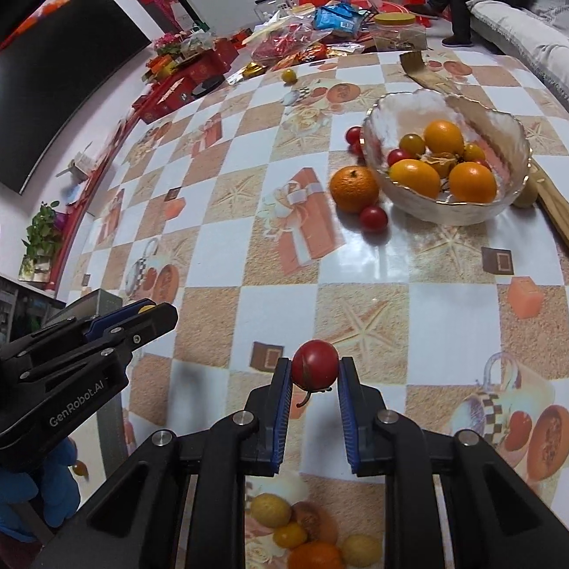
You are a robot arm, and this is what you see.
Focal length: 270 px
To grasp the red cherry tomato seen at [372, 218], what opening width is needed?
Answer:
Around 2.0 centimeters, I'd say.
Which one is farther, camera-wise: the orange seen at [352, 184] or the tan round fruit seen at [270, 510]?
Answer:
It would be the orange.
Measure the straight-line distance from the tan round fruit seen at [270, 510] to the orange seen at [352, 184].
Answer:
Best guess: 22.5 centimeters.
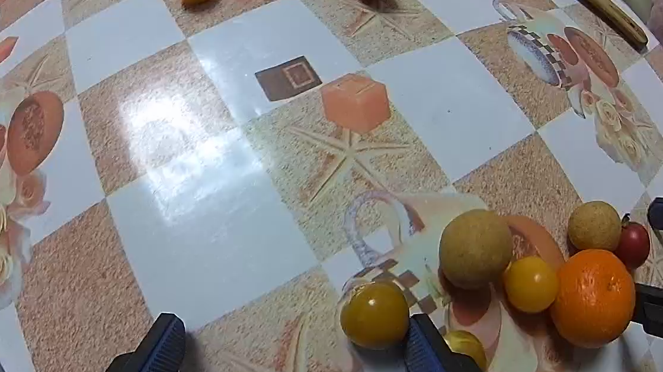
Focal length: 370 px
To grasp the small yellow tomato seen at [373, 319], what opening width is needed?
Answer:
Around 2.2 centimeters, I'd say.
